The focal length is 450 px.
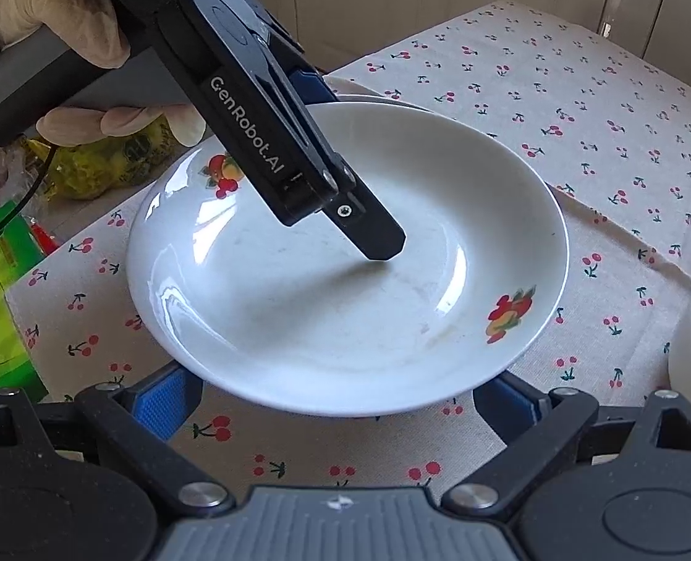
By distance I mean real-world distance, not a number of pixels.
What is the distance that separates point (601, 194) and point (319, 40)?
101.1cm

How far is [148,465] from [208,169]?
0.140 metres

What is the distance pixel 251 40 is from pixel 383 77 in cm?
22.9

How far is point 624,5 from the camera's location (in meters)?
0.526

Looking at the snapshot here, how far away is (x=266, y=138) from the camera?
4.95 inches

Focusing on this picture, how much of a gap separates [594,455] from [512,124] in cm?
28.7

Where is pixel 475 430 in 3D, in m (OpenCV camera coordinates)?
(0.057, 0.067, 0.190)

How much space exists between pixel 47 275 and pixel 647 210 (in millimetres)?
396

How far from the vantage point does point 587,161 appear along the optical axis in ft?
0.959

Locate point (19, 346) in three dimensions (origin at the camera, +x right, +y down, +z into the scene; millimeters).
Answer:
(-390, 85, 449)

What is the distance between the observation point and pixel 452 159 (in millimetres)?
192

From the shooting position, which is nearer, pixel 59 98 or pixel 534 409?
pixel 534 409

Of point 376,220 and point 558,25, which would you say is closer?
point 376,220

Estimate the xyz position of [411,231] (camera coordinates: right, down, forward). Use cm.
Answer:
(2.7, -2.0, 18.6)

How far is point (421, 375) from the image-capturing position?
0.450 ft

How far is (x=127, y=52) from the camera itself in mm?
143

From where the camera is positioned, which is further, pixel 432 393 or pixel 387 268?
pixel 387 268

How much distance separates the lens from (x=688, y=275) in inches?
8.85

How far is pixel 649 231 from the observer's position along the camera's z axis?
0.254m

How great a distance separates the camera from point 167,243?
6.16 inches

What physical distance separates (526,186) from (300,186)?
3.62 inches

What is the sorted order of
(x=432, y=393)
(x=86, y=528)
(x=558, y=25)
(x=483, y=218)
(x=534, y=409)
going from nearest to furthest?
1. (x=86, y=528)
2. (x=534, y=409)
3. (x=432, y=393)
4. (x=483, y=218)
5. (x=558, y=25)

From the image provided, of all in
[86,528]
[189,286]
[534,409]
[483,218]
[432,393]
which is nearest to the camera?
[86,528]
